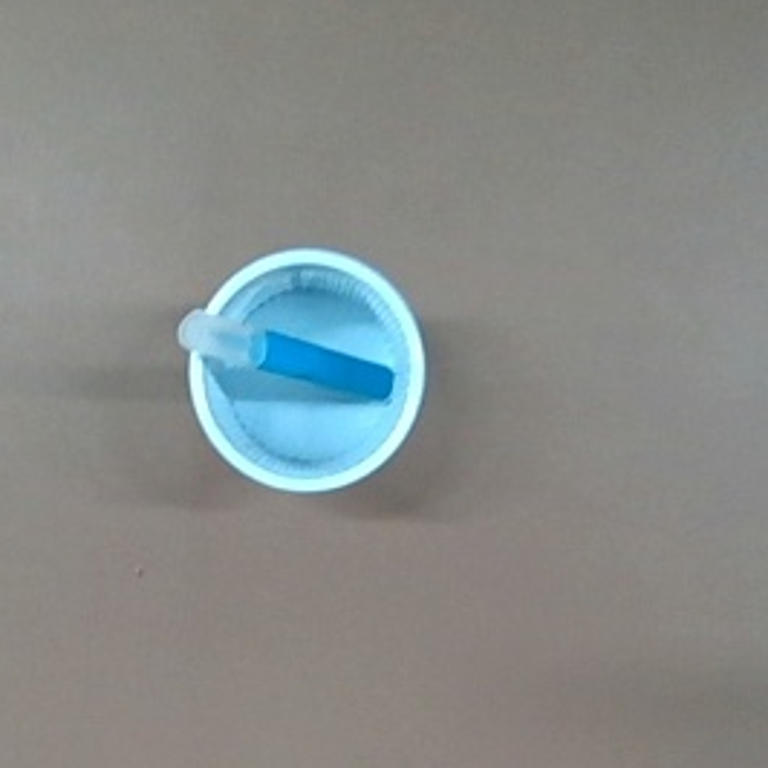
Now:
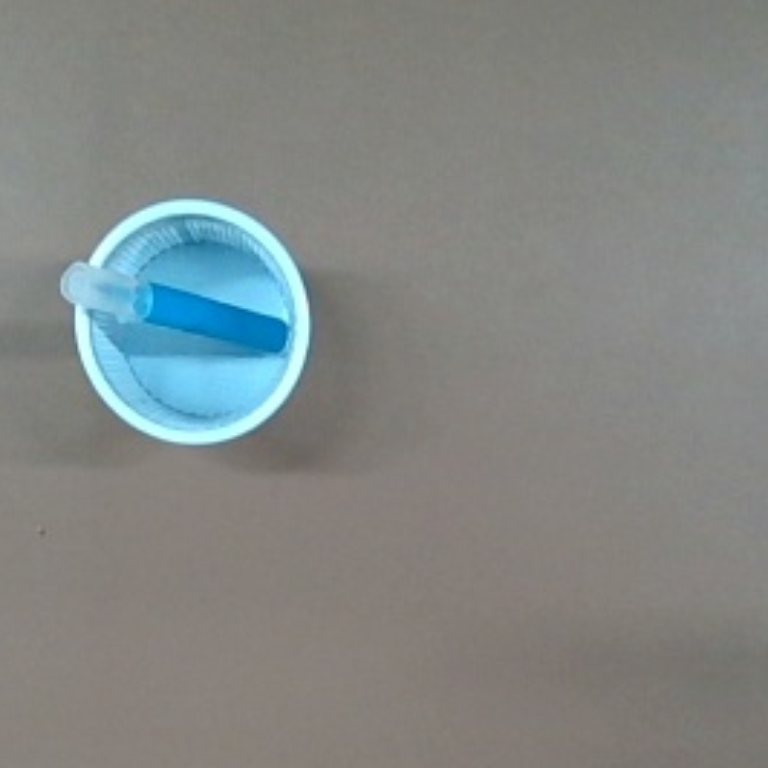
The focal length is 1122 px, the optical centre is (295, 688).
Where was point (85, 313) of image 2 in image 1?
[199, 359]
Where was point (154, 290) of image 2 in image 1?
[269, 337]
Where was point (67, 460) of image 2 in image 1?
[169, 502]
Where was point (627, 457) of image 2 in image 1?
[734, 511]
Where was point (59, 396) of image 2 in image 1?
[164, 440]
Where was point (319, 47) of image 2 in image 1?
[434, 99]
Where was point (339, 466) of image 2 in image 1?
[440, 514]
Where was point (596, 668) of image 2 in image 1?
[695, 723]
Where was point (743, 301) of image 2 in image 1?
out of view
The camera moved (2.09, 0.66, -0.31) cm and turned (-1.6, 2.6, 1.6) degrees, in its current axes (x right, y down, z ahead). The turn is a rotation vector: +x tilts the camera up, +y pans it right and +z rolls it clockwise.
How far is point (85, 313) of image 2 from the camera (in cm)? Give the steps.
Match in image 1: (199, 359)
Lens distortion: small
Corrected for the turn = (199, 359) rotated by (1.6, -2.6, -1.6) degrees = (137, 326)
Shift in x = 137 - 85 = 52 px
Pixels from centre = 137 - 295 = -158 px
Depth = (focal length * move right - pixels from centre * move ahead) / shift = (1122 * 2.09 - (-158) * (-0.31)) / 52 = (2344.98 - 48.98) / 52 = 2296 / 52 = 44.2 cm
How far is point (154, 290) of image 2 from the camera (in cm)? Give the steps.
Match in image 1: (269, 337)
Lens distortion: small
Corrected for the turn = (269, 337) rotated by (1.6, -2.6, -1.6) degrees = (207, 303)
Shift in x = 207 - 154 = 53 px
Pixels from centre = 207 - 295 = -88 px
Depth = (focal length * move right - pixels from centre * move ahead) / shift = (1122 * 2.09 - (-88) * (-0.31)) / 53 = (2344.98 - 27.28) / 53 = 2317.7 / 53 = 43.7 cm
